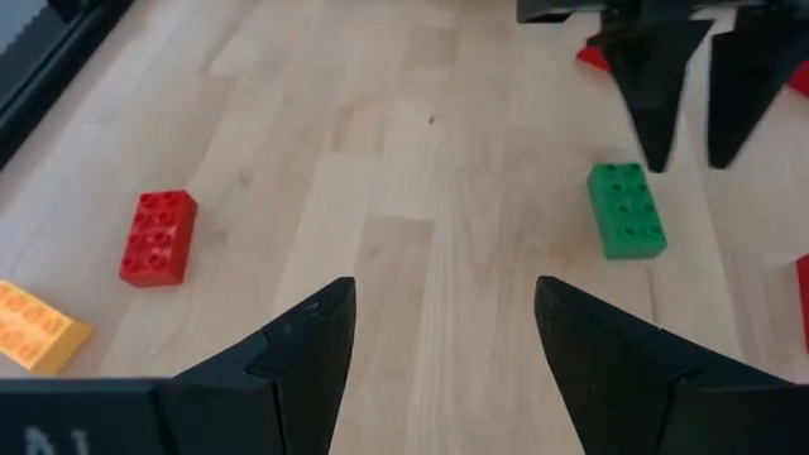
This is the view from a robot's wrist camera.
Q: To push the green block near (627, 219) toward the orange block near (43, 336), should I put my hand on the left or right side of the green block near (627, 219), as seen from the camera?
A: right
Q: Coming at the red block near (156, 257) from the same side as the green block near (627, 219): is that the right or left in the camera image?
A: right
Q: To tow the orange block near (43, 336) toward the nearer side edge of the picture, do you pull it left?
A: yes
